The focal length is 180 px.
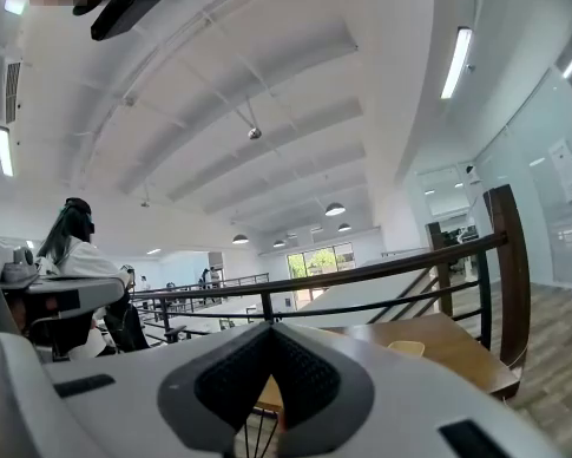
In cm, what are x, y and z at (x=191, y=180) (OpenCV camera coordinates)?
(-270.1, -144.5, 466.1)

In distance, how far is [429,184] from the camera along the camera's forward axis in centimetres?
326.7

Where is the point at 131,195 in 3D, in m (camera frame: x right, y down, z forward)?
(-4.660, -1.084, 4.271)

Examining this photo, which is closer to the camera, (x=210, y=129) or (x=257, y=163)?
(x=210, y=129)

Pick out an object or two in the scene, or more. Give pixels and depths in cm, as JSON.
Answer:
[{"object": "railing", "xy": [365, 277], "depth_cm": 100.8}]

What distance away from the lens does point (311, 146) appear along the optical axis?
429.2cm

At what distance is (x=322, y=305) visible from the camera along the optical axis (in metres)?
2.550

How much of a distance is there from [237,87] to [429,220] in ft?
13.491

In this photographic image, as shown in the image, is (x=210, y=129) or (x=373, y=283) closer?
(x=373, y=283)

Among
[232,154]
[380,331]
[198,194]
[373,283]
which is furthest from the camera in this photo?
[198,194]

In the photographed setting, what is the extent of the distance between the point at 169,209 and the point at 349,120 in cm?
589.3

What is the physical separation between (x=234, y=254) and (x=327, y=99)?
212.85 inches

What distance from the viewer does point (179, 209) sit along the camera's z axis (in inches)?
220.48

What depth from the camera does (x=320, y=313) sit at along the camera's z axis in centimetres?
111.5

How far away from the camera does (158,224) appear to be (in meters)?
4.988

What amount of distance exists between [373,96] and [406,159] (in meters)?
1.111

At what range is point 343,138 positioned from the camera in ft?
13.580

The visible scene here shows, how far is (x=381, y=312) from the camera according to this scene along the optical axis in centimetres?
220.0
